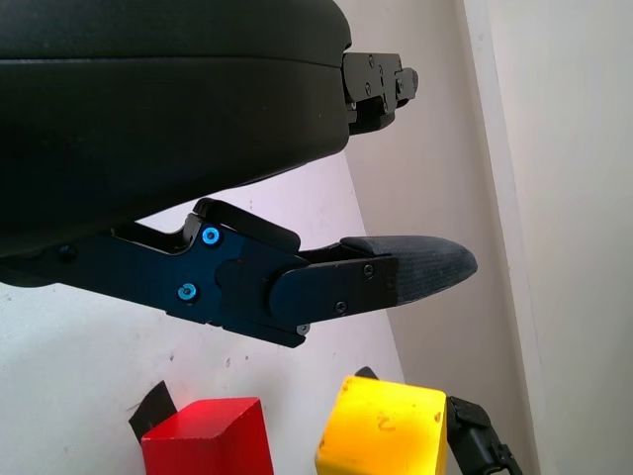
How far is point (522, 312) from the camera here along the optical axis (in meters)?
0.57

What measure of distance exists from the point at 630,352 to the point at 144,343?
65.3 cm

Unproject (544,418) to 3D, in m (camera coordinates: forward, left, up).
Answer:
(0.624, -0.372, -0.296)

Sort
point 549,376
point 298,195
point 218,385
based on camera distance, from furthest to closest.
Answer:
point 549,376 > point 298,195 > point 218,385

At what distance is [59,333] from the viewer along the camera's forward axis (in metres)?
0.16

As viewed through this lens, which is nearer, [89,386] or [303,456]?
[89,386]

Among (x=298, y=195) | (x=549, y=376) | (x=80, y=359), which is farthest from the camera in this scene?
(x=549, y=376)

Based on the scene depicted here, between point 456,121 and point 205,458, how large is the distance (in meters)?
0.48

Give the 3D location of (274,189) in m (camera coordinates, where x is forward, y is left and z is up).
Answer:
(0.351, 0.037, 0.042)

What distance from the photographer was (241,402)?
0.20 metres

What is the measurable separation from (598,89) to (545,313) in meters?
0.31

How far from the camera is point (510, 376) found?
617mm

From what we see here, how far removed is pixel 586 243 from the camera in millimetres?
517

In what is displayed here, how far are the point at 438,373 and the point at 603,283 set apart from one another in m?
0.28

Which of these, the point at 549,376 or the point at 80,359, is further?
the point at 549,376

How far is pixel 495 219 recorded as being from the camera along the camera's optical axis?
1.763ft

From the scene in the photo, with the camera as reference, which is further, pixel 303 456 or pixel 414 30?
pixel 414 30

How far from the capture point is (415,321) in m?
0.63

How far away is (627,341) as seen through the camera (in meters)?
0.55

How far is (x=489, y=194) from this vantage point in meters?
0.53

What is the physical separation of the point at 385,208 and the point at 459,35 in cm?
24.2

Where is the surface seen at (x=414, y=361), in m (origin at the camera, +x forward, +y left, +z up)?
(0.656, -0.168, -0.213)
